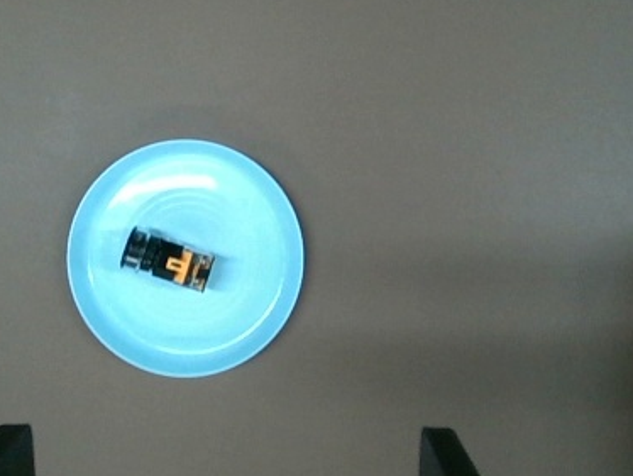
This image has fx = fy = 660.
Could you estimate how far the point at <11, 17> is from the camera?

20.1 in

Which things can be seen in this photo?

Plate, small black and orange component, gripper tips

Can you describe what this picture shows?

A small black and orange component lies on a round light blue plate on a plain greyish-brown surface, with dark gripper tips at the bottom edge.

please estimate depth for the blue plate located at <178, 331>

20.6 in

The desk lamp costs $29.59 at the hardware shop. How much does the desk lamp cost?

$29.59

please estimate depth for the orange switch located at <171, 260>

19.1 in

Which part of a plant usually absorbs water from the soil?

The roots

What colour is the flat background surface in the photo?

The surface is greyish-brown.

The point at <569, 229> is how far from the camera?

21.2 in

